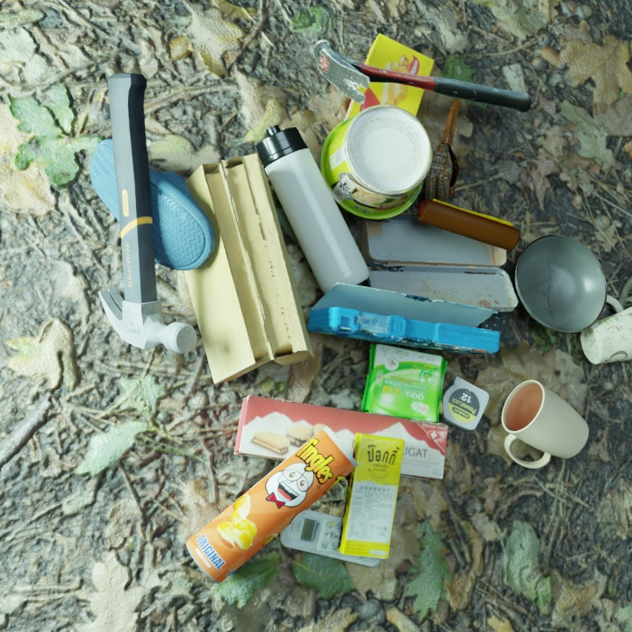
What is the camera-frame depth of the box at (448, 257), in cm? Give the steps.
Opposite edges: (360, 247), (510, 277)
Physical size across the view: about 21.6 cm
Size in the image = sqrt((510 - 360)^2 + (277 - 247)^2) = 153 px
Focal length: about 810 px
Distance = focal length * physical size / size in the image = 810 * 21.6 / 153 = 114.4 cm
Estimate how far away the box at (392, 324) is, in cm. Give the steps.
Opposite edges: (311, 307), (500, 338)
Physical size across the view: about 25.2 cm
Size in the image = sqrt((500 - 311)^2 + (338 - 307)^2) = 192 px
Distance = focal length * physical size / size in the image = 810 * 25.2 / 192 = 106.3 cm
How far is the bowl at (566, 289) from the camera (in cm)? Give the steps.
Opposite edges: (561, 236), (562, 332)
Physical size across the view: about 14.3 cm
Size in the image = sqrt((562 - 561)^2 + (332 - 236)^2) = 96 px
Distance = focal length * physical size / size in the image = 810 * 14.3 / 96 = 120.7 cm
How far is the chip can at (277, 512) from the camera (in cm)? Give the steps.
Opposite edges: (198, 566), (340, 448)
Physical size across the view: about 21.9 cm
Size in the image = sqrt((340 - 198)^2 + (566 - 448)^2) = 185 px
Distance = focal length * physical size / size in the image = 810 * 21.9 / 185 = 95.9 cm
